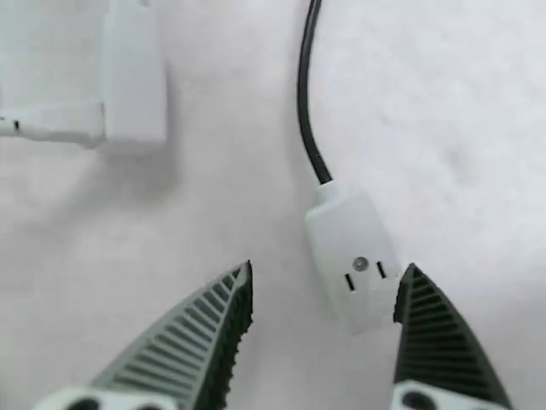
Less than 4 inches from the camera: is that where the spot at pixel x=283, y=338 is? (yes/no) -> No
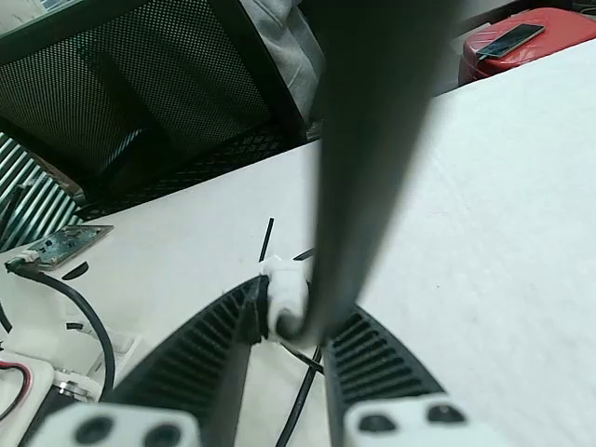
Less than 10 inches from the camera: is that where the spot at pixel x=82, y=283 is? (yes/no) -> No
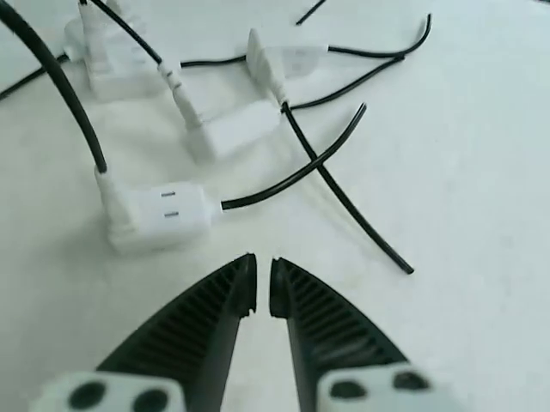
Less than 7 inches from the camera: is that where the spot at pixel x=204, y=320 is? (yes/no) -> Yes
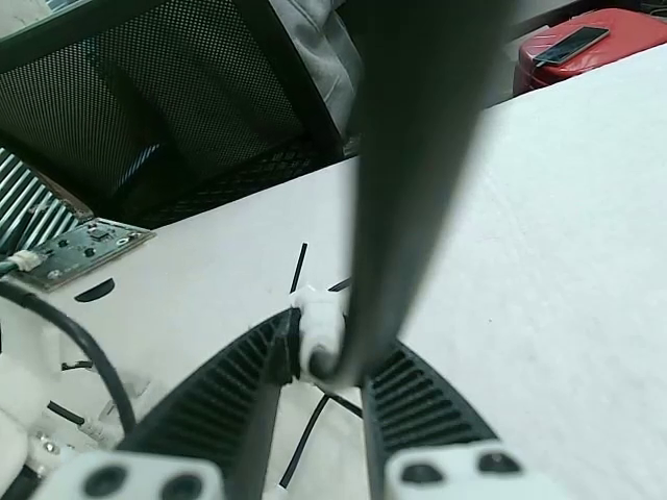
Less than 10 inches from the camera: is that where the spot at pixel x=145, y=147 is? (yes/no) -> No
